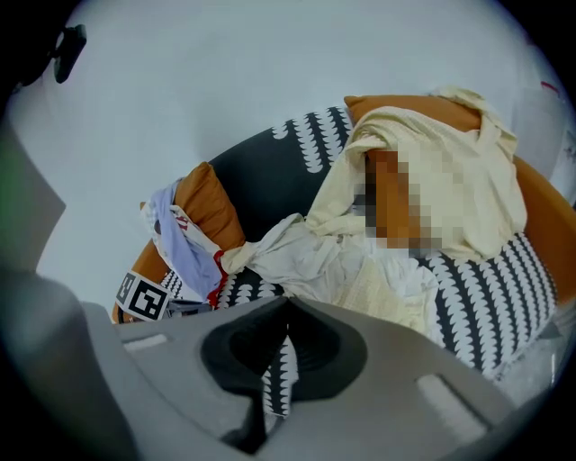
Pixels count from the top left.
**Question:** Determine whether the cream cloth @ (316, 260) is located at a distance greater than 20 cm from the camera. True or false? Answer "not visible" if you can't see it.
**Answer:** True

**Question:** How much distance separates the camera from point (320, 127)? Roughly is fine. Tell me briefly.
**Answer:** Depth: 32 cm.

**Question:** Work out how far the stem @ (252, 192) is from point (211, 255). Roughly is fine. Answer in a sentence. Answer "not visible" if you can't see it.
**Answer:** not visible

